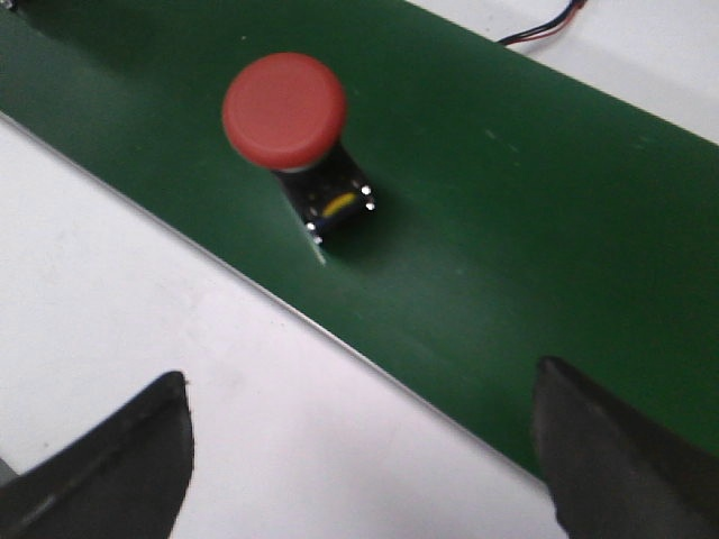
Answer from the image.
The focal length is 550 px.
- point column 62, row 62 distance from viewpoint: 11 inches
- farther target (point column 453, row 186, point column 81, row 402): point column 81, row 402
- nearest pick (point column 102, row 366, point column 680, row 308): point column 680, row 308
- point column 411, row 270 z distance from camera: 9 inches
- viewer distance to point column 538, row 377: 4 inches
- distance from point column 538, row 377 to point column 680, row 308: 5 inches
